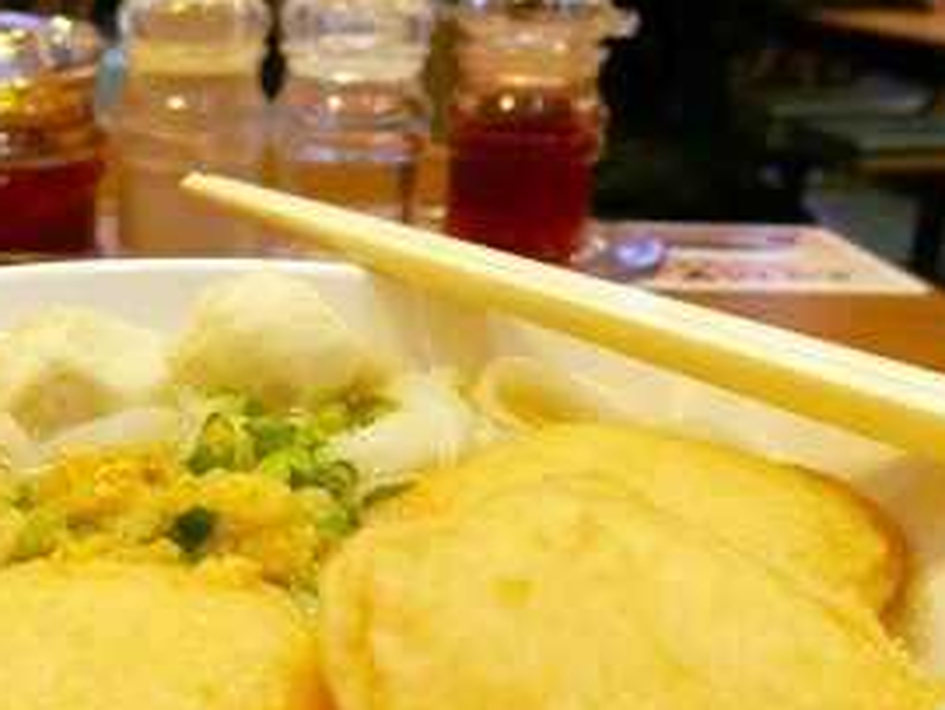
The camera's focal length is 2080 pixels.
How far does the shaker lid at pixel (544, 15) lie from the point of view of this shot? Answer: 60.1 centimetres
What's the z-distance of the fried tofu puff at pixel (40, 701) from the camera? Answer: 25.4 centimetres
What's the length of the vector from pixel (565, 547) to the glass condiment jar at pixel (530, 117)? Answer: 34.4 centimetres
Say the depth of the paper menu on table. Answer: 61.2 centimetres
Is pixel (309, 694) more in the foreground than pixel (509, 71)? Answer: yes
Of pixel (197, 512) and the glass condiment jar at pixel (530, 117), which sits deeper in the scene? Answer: the glass condiment jar at pixel (530, 117)
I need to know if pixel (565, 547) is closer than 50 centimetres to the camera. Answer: yes
